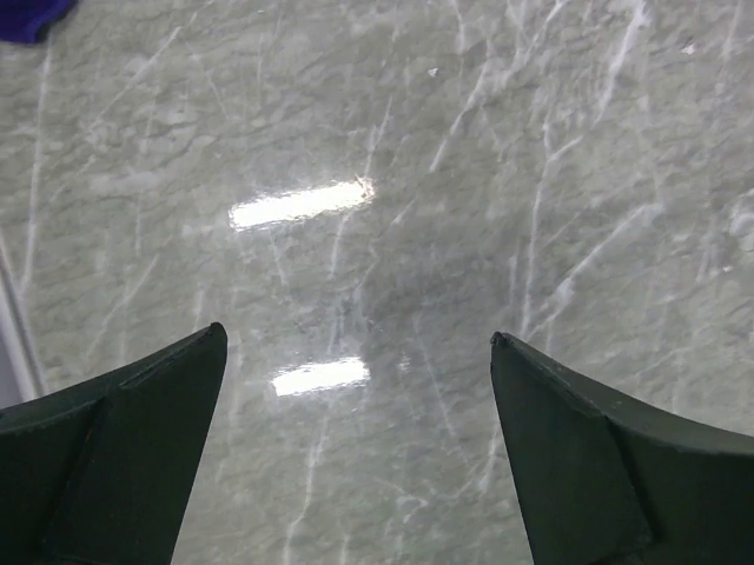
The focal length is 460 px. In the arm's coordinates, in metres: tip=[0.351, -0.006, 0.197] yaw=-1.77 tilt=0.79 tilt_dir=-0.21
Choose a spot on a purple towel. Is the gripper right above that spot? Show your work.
Purple towel: at (27, 20)
Going straight down, the gripper lands at: (366, 287)
Offset right in the picture ≈ -0.222 m
Offset up in the picture ≈ 0.176 m
Picture right, in the arm's axes = (cos(yaw), sin(yaw)) = (cos(-1.77), sin(-1.77)) = (-0.198, -0.980)
Picture up, in the arm's axes = (-sin(yaw), cos(yaw)) = (0.980, -0.198)
Move = offset right · picture right + offset up · picture up = -0.222 · (-0.198, -0.980) + 0.176 · (0.980, -0.198) = (0.216, 0.183) m
Target = tip + move = (0.351, -0.006) + (0.216, 0.183) = (0.567, 0.177) m
Length of the move = √(0.216² + 0.183²) = 0.283 m
Lined up (within 0.02 m)? 0.283 ≥ 0.02, so no
